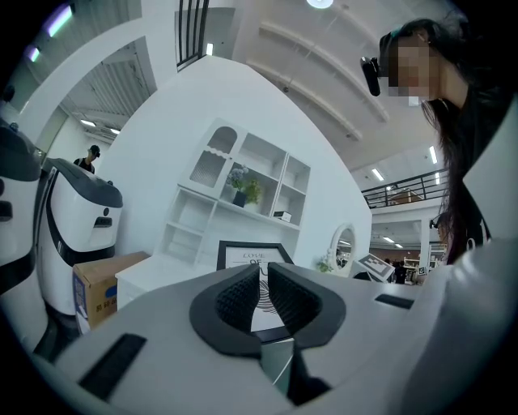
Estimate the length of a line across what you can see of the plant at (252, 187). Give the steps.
Real span ≈ 20.7 cm
Edge pixels: (252, 179), (252, 203)
Span in pixels = 203 − 179 = 24 px
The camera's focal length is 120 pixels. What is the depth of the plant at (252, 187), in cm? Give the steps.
Depth = focal length × real span / span in pixels = 120 × 20.7 / 24 = 103.5 cm
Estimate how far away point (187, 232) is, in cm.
92.8
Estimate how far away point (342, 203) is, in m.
1.68
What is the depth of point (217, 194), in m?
0.81
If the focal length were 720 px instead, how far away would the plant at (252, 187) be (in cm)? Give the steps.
Depth = focal length × real span / span in pixels = 720 × 20.7 / 24 = 621.0 cm
